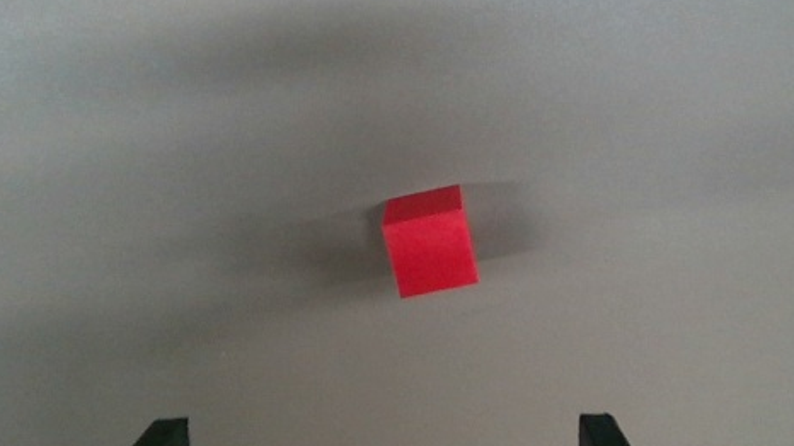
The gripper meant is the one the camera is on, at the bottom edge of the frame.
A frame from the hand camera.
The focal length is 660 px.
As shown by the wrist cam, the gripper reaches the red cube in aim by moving up.
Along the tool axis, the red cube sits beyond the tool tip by 11.9 centimeters.
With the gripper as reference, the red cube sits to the right.
